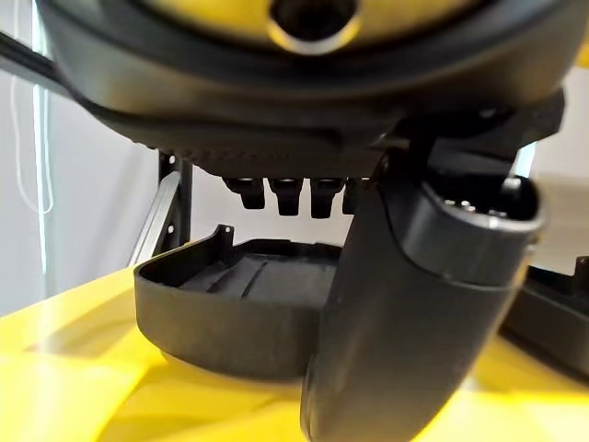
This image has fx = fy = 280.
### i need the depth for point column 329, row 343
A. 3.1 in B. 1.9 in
A.

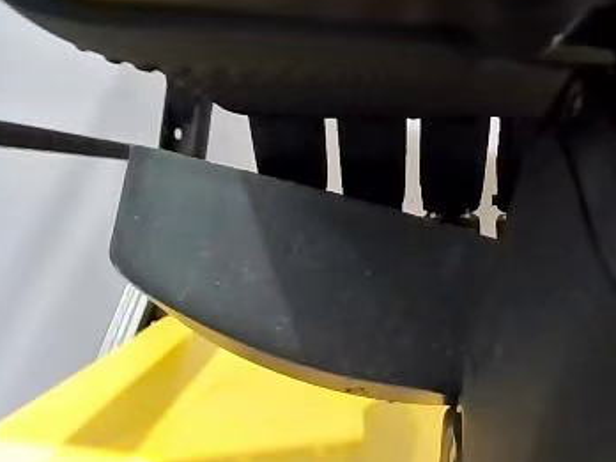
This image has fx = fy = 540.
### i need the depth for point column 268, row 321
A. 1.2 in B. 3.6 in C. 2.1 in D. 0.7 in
B.

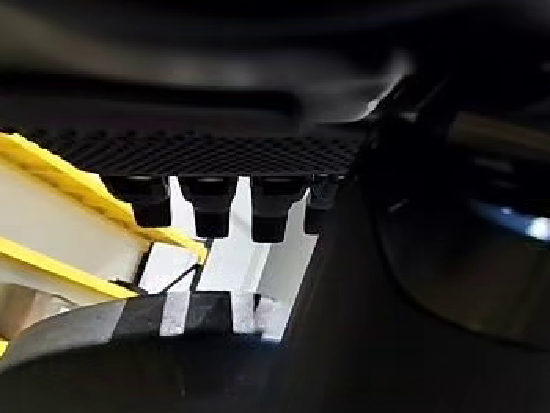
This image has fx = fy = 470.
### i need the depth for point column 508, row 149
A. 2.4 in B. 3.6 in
A.

